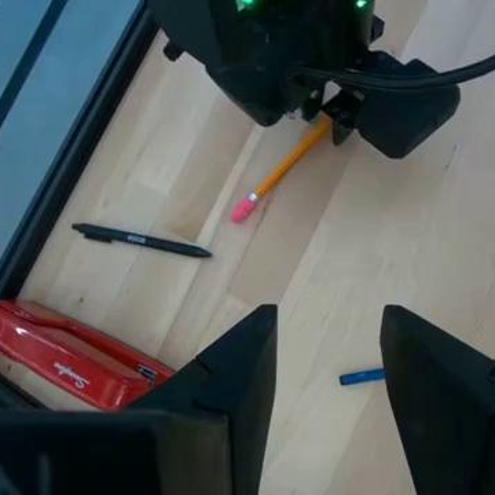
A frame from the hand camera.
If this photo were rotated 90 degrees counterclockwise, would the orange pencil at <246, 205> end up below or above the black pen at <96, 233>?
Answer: above
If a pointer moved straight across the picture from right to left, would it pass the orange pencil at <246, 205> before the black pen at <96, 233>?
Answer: yes
